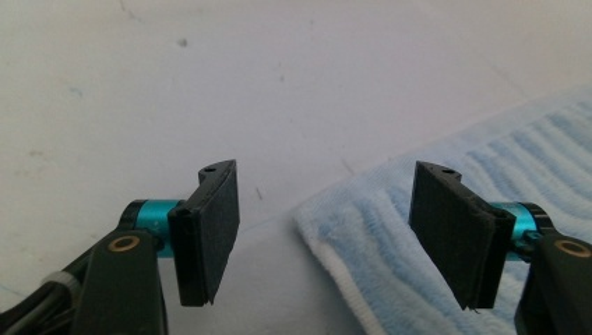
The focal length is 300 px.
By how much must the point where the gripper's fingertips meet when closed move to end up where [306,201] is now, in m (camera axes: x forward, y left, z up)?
(0.013, 0.005, -0.007)

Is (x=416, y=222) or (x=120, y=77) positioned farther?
(x=120, y=77)

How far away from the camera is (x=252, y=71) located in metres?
0.164

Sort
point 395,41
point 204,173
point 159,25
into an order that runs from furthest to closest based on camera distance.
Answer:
point 395,41 → point 159,25 → point 204,173

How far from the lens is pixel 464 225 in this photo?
2.90 inches

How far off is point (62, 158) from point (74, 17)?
0.095 metres

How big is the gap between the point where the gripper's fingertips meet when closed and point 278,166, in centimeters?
2.7

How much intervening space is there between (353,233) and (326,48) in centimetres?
12.2

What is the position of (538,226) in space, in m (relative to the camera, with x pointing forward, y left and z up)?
(0.070, -0.056, -0.014)

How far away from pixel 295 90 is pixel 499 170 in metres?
0.114

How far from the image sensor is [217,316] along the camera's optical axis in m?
0.097

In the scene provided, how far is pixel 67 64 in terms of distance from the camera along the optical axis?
144 mm

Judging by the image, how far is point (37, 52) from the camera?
0.145 meters

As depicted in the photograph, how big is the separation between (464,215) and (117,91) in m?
0.149

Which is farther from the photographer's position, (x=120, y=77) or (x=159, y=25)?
(x=159, y=25)

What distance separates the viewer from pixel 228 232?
87 millimetres

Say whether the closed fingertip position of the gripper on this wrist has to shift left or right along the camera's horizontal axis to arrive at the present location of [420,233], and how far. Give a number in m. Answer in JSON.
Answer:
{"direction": "right", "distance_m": 0.029}

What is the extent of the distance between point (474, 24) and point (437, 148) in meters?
0.153

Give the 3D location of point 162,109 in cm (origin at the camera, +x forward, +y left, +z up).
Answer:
(13.9, 6.2, 2.7)

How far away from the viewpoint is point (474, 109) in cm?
18.0

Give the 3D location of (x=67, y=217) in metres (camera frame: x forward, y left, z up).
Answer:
(0.106, 0.081, -0.017)

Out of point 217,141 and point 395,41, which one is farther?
point 395,41

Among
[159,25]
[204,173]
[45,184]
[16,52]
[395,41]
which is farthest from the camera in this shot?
[395,41]

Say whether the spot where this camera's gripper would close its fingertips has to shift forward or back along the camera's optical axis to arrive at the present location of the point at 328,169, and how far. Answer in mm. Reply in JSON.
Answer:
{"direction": "forward", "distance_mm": 24}

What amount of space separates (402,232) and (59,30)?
0.193 meters

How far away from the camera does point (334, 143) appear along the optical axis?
147 millimetres

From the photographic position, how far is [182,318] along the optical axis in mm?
95
